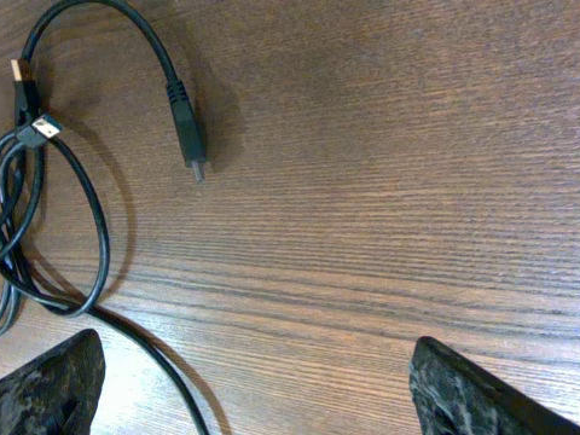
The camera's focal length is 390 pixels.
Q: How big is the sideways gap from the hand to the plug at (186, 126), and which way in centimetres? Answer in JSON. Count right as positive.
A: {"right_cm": -3.8}
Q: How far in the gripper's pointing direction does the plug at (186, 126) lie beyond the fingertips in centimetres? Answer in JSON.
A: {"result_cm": 12.7}
